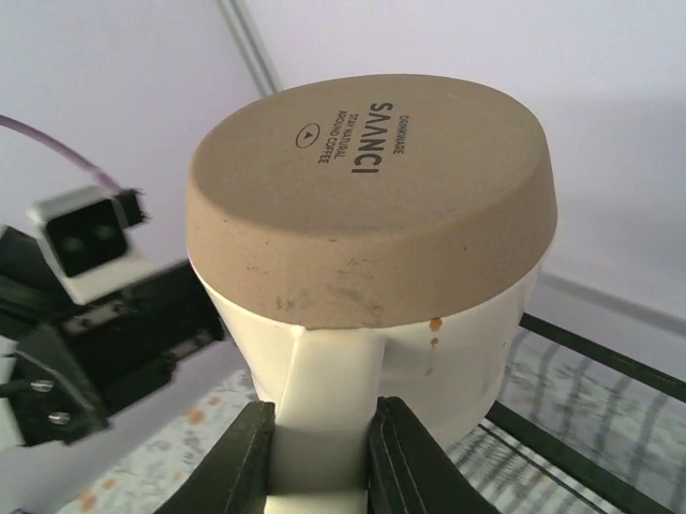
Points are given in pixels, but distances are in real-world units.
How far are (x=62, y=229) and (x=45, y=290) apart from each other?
8.5 cm

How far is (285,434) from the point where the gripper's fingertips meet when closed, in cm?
2.1

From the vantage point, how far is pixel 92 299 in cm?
27.0

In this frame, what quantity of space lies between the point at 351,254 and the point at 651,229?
40.2 centimetres

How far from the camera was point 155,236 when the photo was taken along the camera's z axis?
28.78 inches

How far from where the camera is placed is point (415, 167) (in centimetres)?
9.0

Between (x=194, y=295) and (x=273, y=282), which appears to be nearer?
(x=273, y=282)

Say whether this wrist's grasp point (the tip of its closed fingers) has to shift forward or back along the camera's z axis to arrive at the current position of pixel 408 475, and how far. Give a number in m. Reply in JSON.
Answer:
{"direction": "back", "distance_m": 0.033}

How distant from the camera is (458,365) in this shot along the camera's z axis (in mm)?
96

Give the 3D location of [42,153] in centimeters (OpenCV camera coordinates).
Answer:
(-41.7, -14.3, 61.2)

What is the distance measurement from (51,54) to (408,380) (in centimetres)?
69.7

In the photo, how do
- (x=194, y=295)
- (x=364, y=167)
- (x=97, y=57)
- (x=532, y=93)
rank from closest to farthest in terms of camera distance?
1. (x=364, y=167)
2. (x=194, y=295)
3. (x=532, y=93)
4. (x=97, y=57)

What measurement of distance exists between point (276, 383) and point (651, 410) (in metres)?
0.561

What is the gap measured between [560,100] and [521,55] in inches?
1.96

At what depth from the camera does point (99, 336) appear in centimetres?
26.7

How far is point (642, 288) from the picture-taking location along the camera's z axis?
429 millimetres

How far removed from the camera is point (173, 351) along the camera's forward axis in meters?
0.292

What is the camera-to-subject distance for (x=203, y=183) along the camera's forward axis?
93 millimetres

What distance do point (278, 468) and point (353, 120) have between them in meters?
0.077

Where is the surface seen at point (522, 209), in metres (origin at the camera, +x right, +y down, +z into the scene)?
(0.032, -0.008, 0.084)

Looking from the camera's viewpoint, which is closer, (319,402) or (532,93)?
(319,402)

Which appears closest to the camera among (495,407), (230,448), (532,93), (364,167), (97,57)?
(230,448)

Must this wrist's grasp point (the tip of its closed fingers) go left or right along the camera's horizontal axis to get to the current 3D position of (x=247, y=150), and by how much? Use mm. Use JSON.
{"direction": "left", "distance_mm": 19}

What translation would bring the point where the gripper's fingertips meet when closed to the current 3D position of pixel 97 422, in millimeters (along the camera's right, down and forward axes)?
(-125, 52, 136)

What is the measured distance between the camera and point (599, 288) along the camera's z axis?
471 mm

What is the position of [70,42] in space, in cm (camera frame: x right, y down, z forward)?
(-36.5, -28.7, 59.3)

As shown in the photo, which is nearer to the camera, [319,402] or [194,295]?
[319,402]
